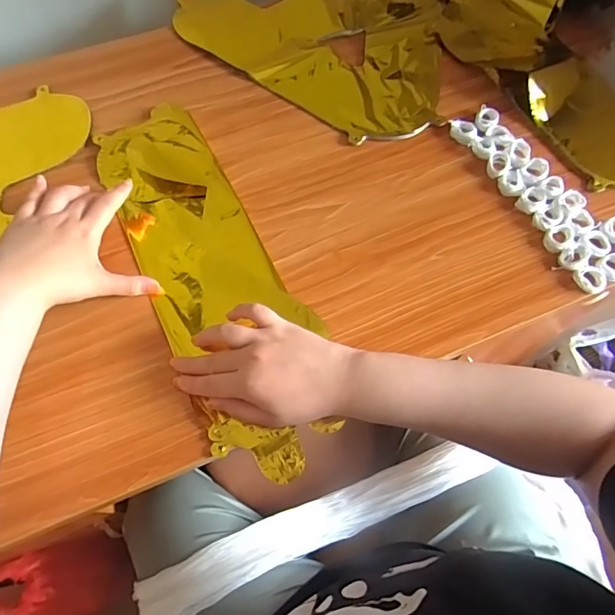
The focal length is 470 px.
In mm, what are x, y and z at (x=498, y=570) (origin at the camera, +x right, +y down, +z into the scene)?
(130, 178, 319)

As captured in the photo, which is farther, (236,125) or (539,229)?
(236,125)

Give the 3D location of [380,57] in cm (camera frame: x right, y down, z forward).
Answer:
(9.4, -32.3, 60.7)

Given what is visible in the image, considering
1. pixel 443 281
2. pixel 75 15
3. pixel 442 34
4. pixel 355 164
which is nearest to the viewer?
pixel 443 281

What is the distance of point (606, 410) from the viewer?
0.36 metres

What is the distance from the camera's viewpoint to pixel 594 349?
1002 mm

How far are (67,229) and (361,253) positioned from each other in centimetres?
28.9

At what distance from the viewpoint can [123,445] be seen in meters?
0.42

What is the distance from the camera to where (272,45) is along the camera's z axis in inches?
24.34

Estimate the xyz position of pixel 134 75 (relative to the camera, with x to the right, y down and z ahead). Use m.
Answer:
(-0.219, -0.295, 0.597)

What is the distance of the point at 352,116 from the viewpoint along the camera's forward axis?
568 mm

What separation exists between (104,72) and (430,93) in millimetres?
414

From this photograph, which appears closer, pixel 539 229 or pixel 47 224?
pixel 47 224

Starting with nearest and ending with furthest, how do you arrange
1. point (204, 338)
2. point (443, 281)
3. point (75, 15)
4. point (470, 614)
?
point (470, 614) → point (204, 338) → point (443, 281) → point (75, 15)

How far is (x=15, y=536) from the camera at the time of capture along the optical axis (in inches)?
14.59

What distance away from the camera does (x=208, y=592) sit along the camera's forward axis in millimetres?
531

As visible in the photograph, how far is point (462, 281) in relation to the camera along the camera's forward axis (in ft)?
1.57

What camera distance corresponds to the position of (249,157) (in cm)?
54.3

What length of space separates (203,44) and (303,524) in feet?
2.10

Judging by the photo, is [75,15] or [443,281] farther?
[75,15]

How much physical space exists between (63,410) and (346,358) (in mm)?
260

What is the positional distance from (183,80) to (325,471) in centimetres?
58.1

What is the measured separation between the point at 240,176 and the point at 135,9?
445 mm
